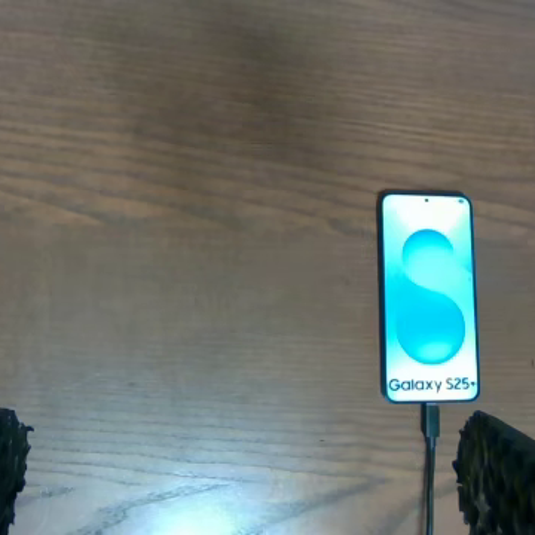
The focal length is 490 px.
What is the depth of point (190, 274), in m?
0.349
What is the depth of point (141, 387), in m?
0.336
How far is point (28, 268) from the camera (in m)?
0.334
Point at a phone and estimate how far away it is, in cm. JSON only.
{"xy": [425, 217], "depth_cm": 36.9}
